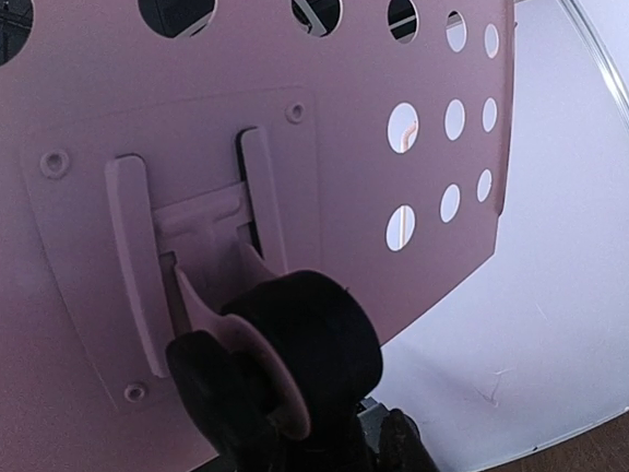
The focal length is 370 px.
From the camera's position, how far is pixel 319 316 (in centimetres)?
6.6

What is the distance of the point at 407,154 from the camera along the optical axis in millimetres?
135

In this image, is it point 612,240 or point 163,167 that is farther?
point 612,240

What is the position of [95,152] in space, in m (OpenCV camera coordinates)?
(-0.046, -0.017, 0.067)

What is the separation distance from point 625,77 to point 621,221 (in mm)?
312

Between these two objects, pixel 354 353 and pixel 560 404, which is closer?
pixel 354 353

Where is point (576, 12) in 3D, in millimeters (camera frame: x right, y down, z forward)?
(560, -483, 555)

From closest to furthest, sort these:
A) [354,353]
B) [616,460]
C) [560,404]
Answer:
[354,353] → [616,460] → [560,404]

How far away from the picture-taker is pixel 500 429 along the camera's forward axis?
0.704 meters

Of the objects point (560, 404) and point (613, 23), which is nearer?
point (613, 23)

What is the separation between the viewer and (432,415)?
760mm

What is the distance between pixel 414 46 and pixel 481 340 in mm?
732

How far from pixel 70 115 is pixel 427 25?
4.72 inches

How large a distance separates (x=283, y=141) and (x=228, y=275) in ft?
0.127

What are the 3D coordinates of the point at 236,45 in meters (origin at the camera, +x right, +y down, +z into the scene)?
(-0.019, -0.045, 0.079)

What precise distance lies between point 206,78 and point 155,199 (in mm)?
30

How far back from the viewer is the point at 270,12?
81 millimetres

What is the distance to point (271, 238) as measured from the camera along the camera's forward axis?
0.101 metres

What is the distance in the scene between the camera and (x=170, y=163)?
0.258 feet

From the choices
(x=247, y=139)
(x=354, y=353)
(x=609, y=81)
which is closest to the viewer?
(x=354, y=353)

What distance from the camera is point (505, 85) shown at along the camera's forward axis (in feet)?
0.578

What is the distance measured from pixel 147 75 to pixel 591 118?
0.827 metres

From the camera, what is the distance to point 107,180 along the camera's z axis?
71 millimetres
